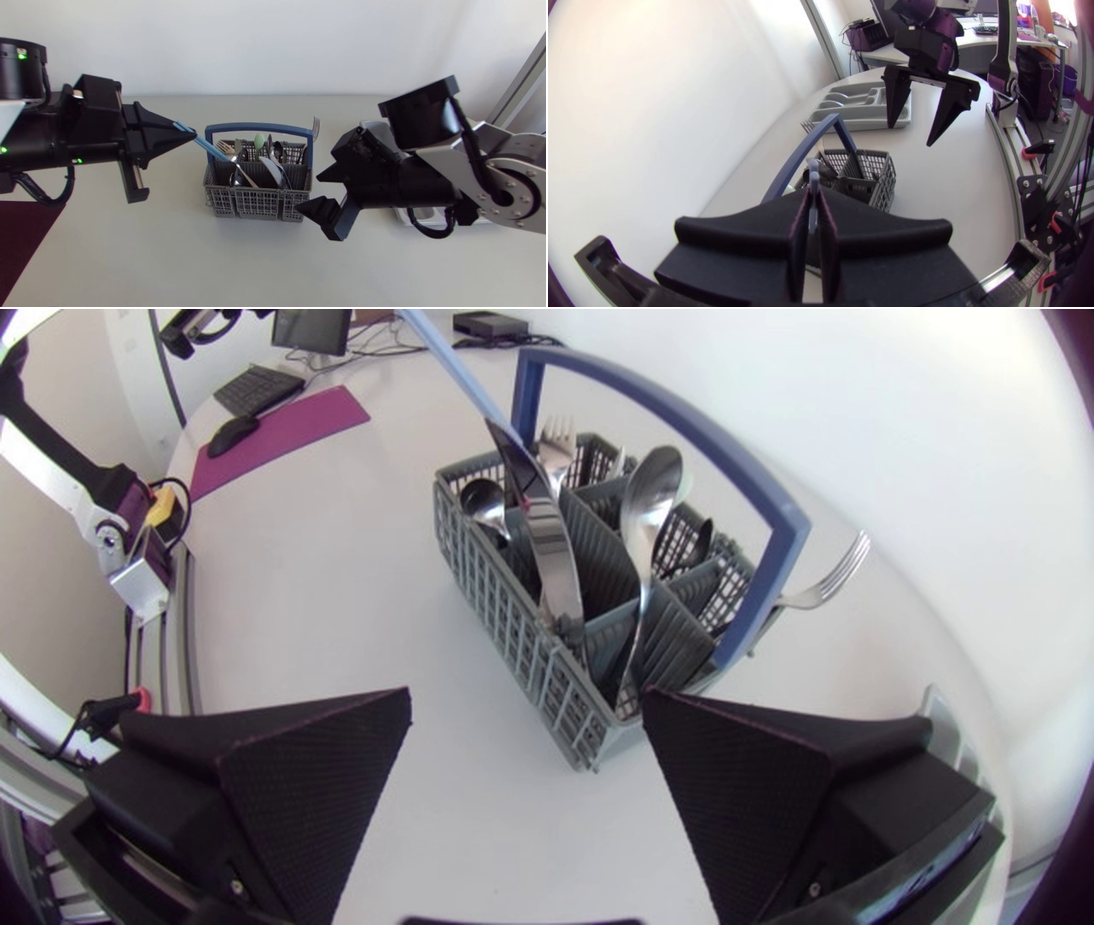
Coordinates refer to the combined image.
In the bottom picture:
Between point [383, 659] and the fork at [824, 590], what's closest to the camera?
The fork at [824, 590].

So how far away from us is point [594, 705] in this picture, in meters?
Approx. 0.170 meters.

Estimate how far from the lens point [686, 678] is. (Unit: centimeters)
Approx. 21.1 centimeters.

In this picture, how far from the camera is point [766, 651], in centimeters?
Approx. 32.8 centimeters.

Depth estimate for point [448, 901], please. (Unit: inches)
Approx. 7.6 inches.

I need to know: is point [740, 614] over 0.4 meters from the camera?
No.

